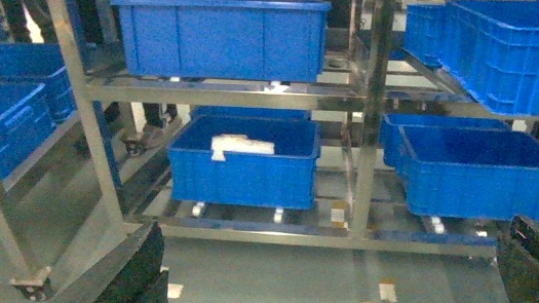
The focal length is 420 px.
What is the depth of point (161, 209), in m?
1.539
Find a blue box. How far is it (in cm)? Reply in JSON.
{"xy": [6, 63], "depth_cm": 154.6}
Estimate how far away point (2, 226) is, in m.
1.056
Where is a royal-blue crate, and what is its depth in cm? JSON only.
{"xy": [234, 39], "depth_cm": 90.5}
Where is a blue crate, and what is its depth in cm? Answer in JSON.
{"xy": [275, 181], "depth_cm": 116.1}
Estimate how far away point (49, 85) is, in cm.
128.5
